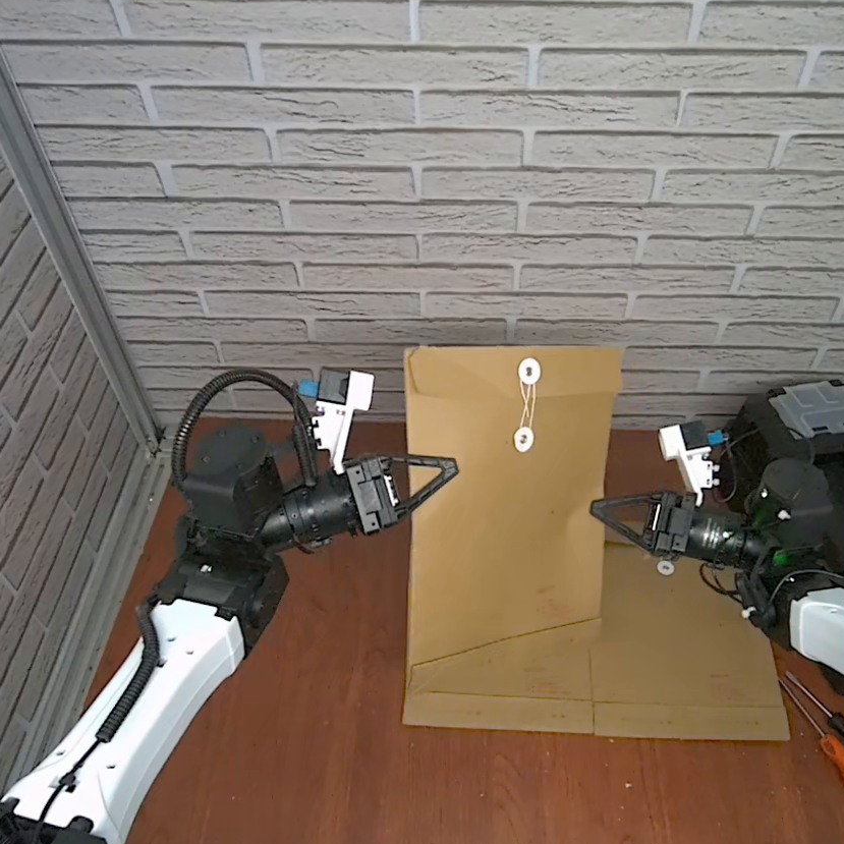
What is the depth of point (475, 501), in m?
0.682
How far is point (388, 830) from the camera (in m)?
0.842
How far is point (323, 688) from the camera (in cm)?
95.4
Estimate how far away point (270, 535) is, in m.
0.619
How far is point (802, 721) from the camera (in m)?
0.921
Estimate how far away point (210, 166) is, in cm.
92.3
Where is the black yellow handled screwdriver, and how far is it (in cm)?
(839, 722), 91.0 cm
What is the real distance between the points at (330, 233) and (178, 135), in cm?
21.0
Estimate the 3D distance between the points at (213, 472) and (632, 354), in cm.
78.3
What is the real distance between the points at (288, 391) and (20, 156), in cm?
56.6
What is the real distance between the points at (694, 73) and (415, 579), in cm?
65.8
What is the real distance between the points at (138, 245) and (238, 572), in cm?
65.5
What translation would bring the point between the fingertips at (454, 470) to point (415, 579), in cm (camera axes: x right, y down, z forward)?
-3.6, 10.1, 1.3
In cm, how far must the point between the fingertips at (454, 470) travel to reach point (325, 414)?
12.6
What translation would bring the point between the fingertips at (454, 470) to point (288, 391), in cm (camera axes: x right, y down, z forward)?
-13.7, -6.3, -6.2
